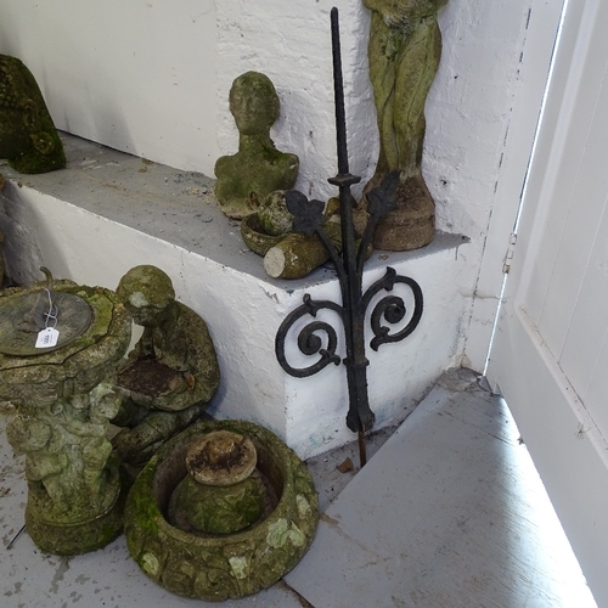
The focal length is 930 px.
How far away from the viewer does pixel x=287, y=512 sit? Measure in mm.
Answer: Its depth is about 2007 mm.
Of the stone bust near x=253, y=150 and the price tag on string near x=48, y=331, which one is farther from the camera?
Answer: It would be the stone bust.
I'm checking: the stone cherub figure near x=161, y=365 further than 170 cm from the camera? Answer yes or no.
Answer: yes
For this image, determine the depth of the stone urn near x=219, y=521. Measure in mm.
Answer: I'd estimate 2020 mm.
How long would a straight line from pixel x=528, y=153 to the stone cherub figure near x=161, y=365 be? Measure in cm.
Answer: Just about 101.4 cm.
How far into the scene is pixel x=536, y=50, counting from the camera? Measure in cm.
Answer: Roughly 204.2 cm.
